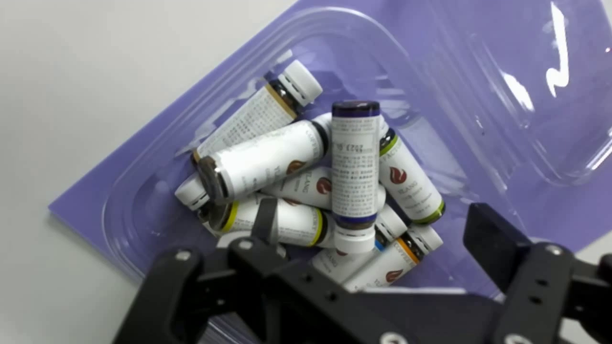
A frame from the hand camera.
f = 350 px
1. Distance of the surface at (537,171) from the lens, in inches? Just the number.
9.4
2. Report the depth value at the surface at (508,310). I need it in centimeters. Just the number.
7.9
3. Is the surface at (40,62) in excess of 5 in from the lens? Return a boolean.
True
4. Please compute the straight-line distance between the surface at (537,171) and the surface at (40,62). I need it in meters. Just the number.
0.305
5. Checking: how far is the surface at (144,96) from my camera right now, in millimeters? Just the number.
192
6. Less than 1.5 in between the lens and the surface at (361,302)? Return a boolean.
False
